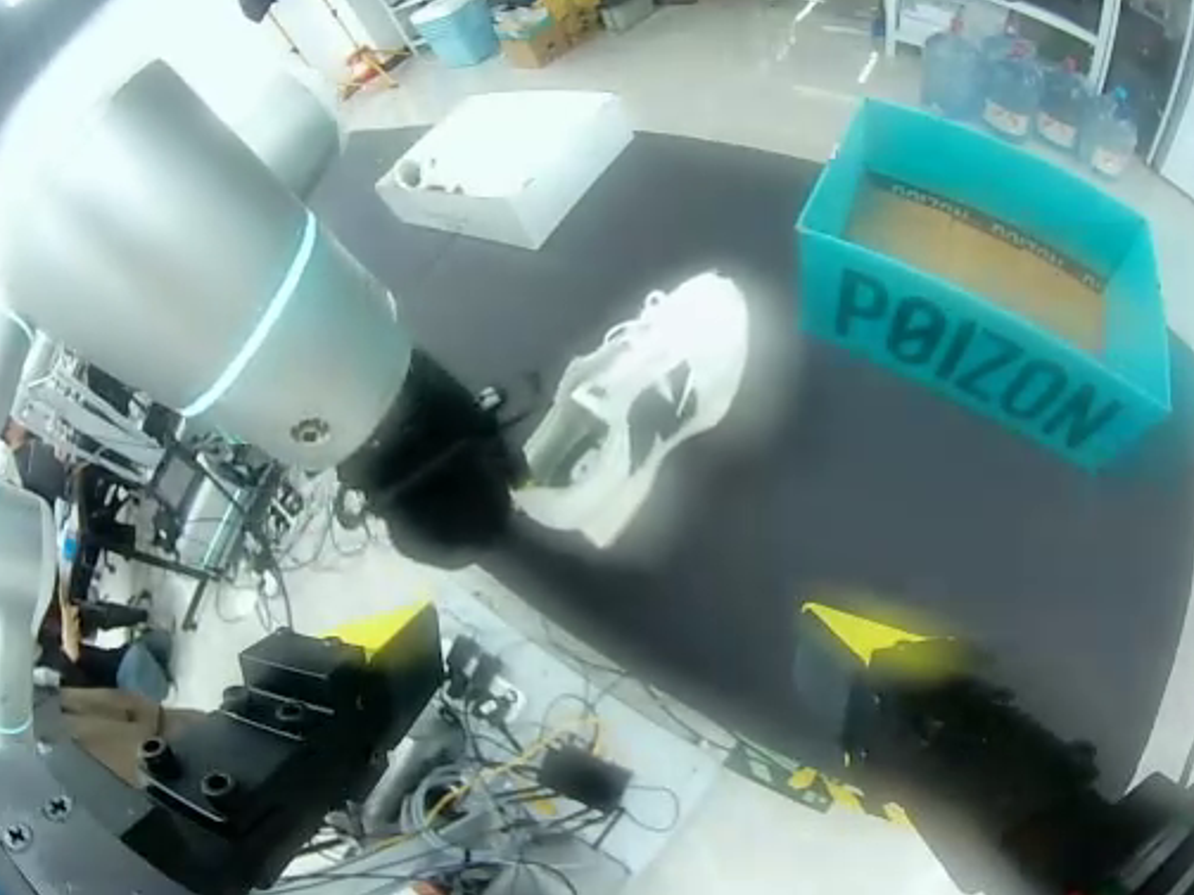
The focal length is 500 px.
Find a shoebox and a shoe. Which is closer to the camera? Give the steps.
Shoebox: at (964, 264), depth ≈ 50.0 cm
Shoe: at (658, 383), depth ≈ 39.9 cm
Compare the depths: 39.9 < 50.0
Closer to the camera: shoe
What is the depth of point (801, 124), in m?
1.795
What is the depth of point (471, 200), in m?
0.662
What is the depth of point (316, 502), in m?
1.619
